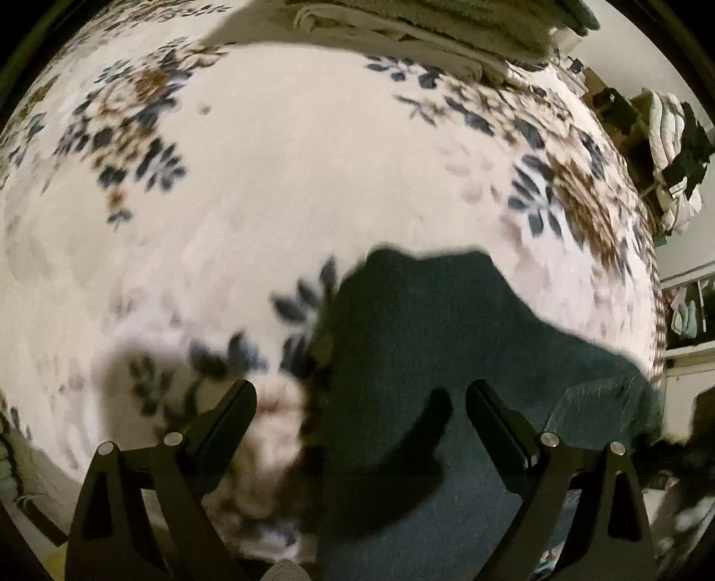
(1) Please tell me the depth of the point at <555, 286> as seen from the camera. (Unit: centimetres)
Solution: Roughly 17.9 cm from the viewpoint.
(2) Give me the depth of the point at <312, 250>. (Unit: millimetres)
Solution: Maybe 144 mm.
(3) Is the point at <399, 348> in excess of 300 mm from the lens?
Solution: No.
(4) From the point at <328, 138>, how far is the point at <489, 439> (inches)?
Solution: Straight line: 7.2 in.
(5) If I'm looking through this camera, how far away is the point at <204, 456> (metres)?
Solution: Approximately 0.061 m.
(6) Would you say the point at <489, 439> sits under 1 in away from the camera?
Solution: No.
